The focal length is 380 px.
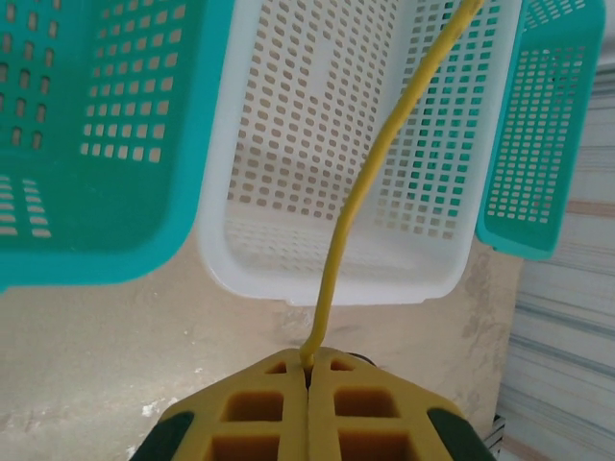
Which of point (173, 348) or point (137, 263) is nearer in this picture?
point (137, 263)

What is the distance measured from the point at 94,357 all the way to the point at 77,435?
53 mm

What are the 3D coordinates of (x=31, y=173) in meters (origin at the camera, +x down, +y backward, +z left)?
(-0.029, -0.194, 0.142)

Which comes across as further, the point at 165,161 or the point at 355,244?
the point at 355,244

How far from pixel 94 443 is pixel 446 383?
515 mm

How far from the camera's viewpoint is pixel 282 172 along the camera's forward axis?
314mm

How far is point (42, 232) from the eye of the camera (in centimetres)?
14.0

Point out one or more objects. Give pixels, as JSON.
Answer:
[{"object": "single yellow cable", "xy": [364, 183]}]

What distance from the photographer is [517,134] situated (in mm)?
552

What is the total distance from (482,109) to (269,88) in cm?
19.2

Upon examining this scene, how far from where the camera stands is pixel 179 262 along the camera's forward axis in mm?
273

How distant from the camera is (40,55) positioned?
0.200m

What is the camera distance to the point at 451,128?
0.347m

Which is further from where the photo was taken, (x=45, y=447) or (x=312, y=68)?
(x=312, y=68)

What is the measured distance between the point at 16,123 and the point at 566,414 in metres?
0.962

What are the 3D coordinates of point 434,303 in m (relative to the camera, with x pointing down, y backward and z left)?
(0.108, -0.532, -0.187)

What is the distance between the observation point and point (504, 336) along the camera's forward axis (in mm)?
733

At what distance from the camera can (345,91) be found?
345 mm
